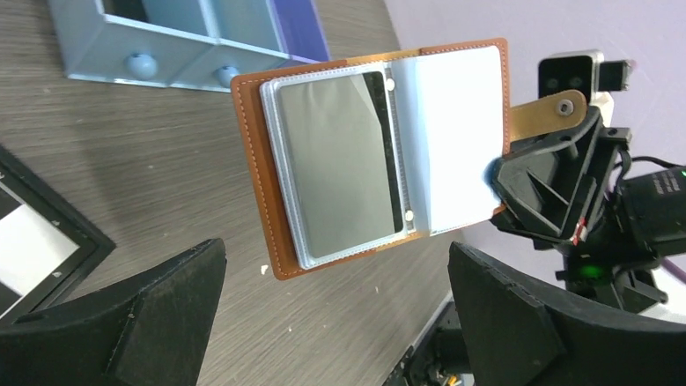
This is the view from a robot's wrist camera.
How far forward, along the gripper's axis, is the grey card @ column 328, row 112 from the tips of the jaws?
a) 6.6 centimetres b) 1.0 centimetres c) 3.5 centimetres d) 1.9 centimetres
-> a
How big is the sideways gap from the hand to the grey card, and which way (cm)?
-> Left by 0.4 centimetres
